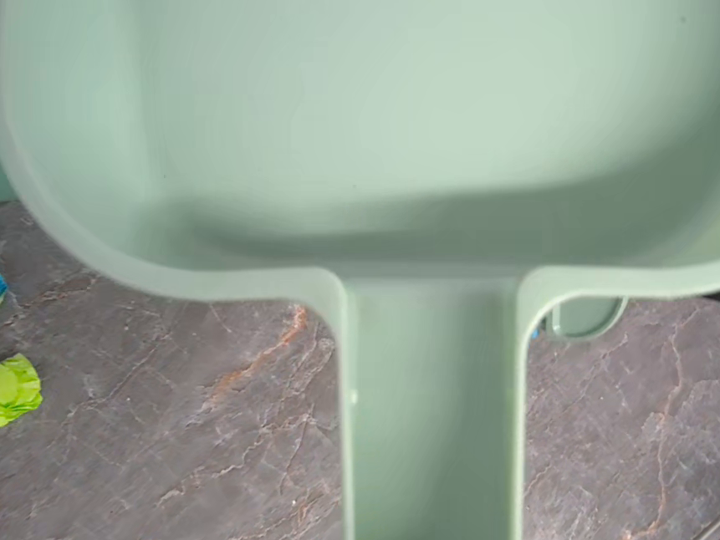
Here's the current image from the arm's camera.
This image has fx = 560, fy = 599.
Of the spot at pixel <626, 332> and the dustpan near <431, 60>, which lies nearer to the camera? -> the dustpan near <431, 60>
Find the depth of the spot at pixel <286, 193>. (in m) -> 0.121 metres
When you look at this photo, can you tell me which of the two, the spot at pixel <271, 125> or the spot at pixel <616, 534>, is positioned farther away from the camera that took it? -> the spot at pixel <616, 534>
Range to the spot at pixel <400, 63> (m)? -> 0.116 metres
What depth would a depth sensor at the camera report for the spot at pixel <591, 121> (m)? -> 0.111 metres
In this picture, how far from the camera is the spot at pixel <243, 452> (m)? -> 0.350 metres
